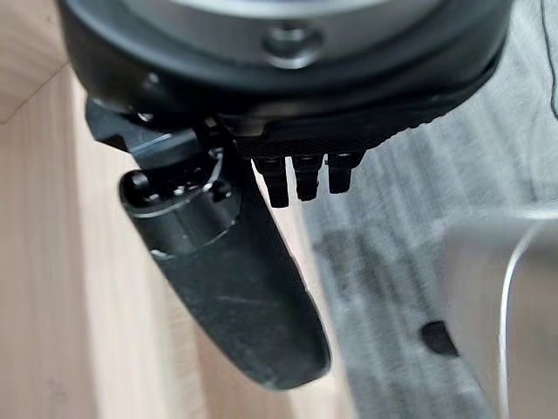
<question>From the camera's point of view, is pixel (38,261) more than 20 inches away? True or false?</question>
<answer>False.</answer>
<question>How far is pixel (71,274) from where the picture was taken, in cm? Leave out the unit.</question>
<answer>27.5</answer>
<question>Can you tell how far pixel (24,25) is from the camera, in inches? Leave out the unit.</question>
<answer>10.7</answer>
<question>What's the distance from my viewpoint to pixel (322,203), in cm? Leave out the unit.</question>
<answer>64.8</answer>
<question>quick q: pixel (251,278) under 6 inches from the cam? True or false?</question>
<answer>True.</answer>
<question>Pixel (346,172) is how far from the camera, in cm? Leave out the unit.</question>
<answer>14.1</answer>
